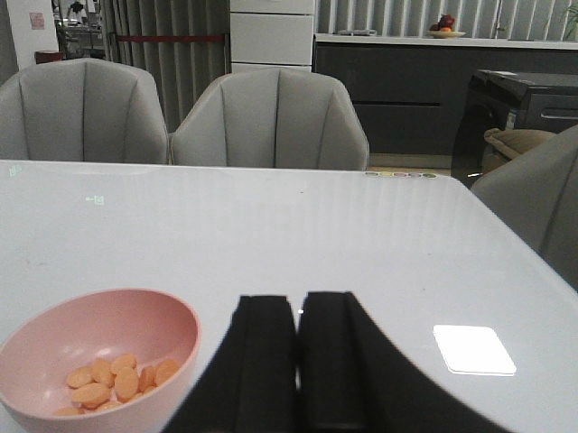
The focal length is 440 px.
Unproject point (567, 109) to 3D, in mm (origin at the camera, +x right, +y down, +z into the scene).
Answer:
(1015, -349, 1619)

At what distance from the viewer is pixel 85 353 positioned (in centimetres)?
35.7

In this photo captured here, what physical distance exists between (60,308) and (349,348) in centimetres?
31.8

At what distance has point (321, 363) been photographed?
0.299 ft

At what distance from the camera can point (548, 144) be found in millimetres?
761

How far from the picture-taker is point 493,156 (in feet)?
5.255

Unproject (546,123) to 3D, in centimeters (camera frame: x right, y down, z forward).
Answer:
(94.9, -30.3, 163.5)

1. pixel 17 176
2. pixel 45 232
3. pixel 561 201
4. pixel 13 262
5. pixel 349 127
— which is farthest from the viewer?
pixel 349 127

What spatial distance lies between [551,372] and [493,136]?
4.646 ft

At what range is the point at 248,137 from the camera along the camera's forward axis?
1157 millimetres

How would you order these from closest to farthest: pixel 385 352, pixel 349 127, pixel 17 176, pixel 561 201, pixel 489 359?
1. pixel 385 352
2. pixel 489 359
3. pixel 561 201
4. pixel 17 176
5. pixel 349 127

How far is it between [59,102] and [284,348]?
1237 mm

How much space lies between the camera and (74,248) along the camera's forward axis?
56.0 cm

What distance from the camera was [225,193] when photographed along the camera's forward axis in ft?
2.466

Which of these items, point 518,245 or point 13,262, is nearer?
point 13,262

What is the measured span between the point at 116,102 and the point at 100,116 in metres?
0.059

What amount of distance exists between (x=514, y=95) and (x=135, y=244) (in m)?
1.619

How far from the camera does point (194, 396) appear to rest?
7.7 centimetres

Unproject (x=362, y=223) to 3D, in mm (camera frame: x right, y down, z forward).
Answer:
(112, 25, 656)

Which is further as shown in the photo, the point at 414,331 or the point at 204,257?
the point at 204,257

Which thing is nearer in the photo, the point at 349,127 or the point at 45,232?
the point at 45,232

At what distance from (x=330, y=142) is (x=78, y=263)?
27.77 inches

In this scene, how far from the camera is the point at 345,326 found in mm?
104
